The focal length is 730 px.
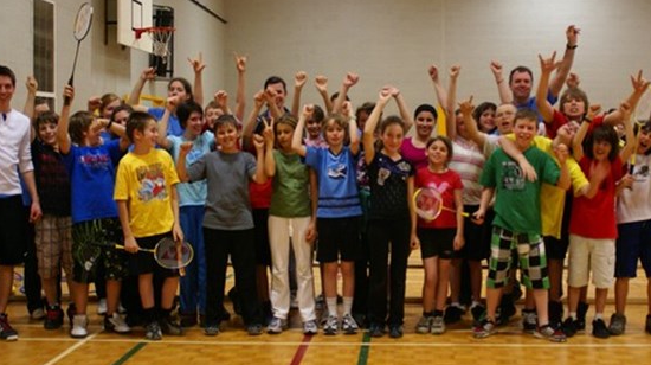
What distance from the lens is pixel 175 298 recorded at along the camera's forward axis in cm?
694

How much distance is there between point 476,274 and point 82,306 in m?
3.41

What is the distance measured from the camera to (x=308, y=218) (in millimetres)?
6078

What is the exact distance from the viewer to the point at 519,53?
16.0 m

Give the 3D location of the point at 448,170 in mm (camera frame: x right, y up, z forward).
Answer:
(1031, 105, 6116)

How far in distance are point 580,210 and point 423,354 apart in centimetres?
175

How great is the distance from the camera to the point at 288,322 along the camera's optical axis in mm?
6396

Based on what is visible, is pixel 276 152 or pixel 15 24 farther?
pixel 15 24

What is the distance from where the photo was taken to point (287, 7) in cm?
1644

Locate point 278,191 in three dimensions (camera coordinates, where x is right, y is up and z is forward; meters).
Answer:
(-0.39, -0.07, 6.09)

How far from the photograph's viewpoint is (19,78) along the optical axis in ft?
28.8

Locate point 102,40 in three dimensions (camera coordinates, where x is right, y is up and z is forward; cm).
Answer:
(-340, 216, 1115)

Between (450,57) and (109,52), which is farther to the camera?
(450,57)

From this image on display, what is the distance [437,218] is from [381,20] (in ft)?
35.8

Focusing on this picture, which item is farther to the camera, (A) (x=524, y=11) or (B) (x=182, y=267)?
(A) (x=524, y=11)

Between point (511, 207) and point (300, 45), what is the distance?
37.2 ft

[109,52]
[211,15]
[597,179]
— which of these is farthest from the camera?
[211,15]

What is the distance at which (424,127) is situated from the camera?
6141 mm

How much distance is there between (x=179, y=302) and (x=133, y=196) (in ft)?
4.11

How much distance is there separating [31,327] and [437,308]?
11.6 feet

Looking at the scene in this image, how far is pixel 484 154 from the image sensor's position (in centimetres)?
628

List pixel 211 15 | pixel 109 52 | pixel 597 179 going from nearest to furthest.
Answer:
pixel 597 179
pixel 109 52
pixel 211 15

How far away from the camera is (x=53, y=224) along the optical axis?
6.13 meters
